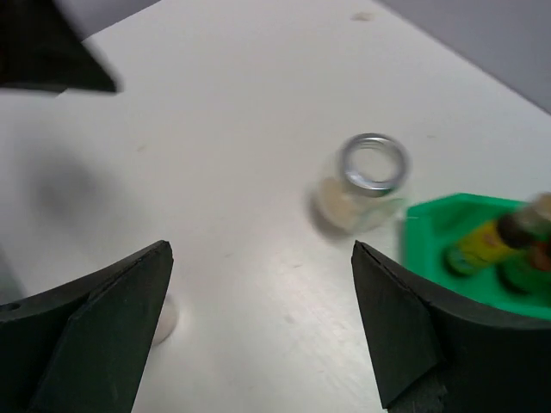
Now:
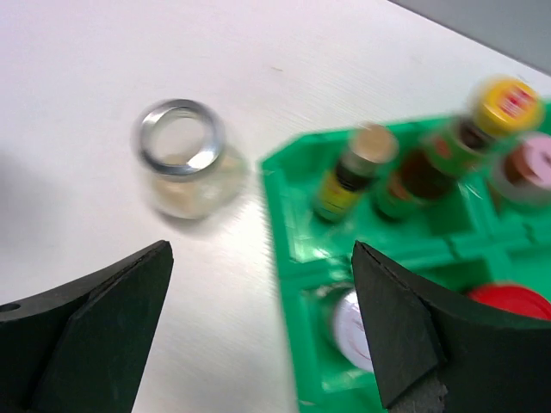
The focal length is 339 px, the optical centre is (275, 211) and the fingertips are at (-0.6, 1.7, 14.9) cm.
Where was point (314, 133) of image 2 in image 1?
[472, 194]
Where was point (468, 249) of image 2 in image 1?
out of view
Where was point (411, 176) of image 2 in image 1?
out of view
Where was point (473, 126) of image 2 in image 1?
out of view
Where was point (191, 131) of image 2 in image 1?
[374, 160]
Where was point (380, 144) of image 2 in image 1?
out of view
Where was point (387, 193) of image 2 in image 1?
[524, 261]
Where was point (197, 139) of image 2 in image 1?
[377, 168]
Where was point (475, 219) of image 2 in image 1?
out of view
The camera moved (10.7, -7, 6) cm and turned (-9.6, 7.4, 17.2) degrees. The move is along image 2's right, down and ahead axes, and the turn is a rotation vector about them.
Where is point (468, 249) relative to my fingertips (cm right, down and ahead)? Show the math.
Match in image 1: out of view, so can't triangulate
Estimated depth ≈ 27.8 cm
Right of the camera ≈ 16.0 cm
Down from the camera ≈ 3.2 cm
Offset = (right, down, depth) - fingertips = (16.0, 3.2, 27.8) - (-0.6, 1.7, 14.9) = (16.6, 1.5, 12.9) cm
Between the fingers? no
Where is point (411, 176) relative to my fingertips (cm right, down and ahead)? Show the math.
Match in image 1: out of view, so can't triangulate
Estimated depth ≈ 26.9 cm
Right of the camera = (x - centre x) · depth / focal length = (411 - 275) · 26.9 / 339 = 10.8 cm
Down from the camera = (y - centre y) · depth / focal length = (176 - 211) · 26.9 / 339 = -2.8 cm
Offset = (right, down, depth) - fingertips = (10.8, -2.8, 26.9) - (-0.6, 1.7, 14.9) = (11.4, -4.5, 12.0) cm
Between the fingers? no
